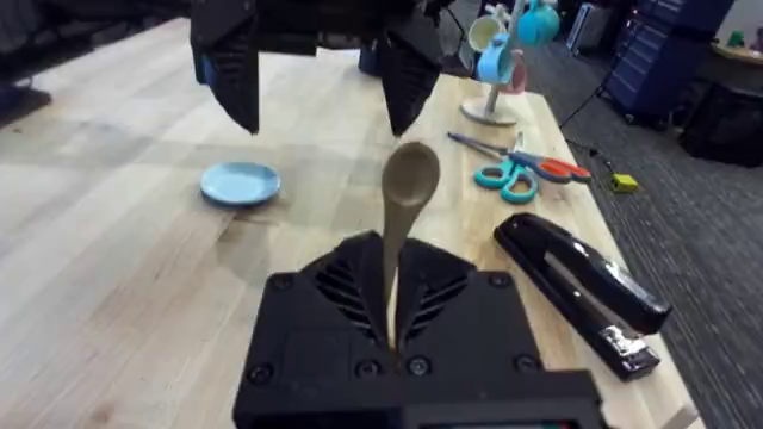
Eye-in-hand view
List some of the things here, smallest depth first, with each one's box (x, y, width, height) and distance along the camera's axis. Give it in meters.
1. black stapler: [494, 213, 177, 168]; 0.364 m
2. light blue plate: [200, 162, 80, 43]; 0.457 m
3. teal scissors: [447, 132, 92, 72]; 0.561 m
4. red handled scissors: [509, 151, 82, 33]; 0.562 m
5. blue mug: [517, 0, 43, 44]; 0.647 m
6. blue mug: [477, 32, 37, 51]; 0.666 m
7. pink mug: [501, 49, 27, 45]; 0.739 m
8. blue tool cabinet: [606, 0, 127, 123]; 3.209 m

